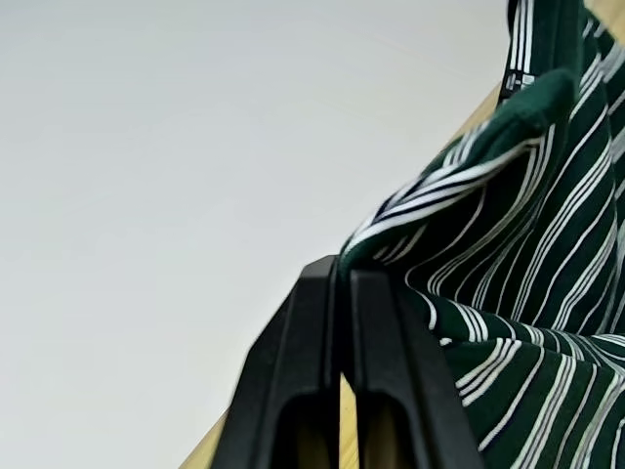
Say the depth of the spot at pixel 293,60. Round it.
57 centimetres.

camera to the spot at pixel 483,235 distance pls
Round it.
9 centimetres.

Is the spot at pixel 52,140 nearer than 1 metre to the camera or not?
Yes.

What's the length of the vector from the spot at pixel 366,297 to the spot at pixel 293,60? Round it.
63 centimetres.

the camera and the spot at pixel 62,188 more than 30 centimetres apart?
Yes.

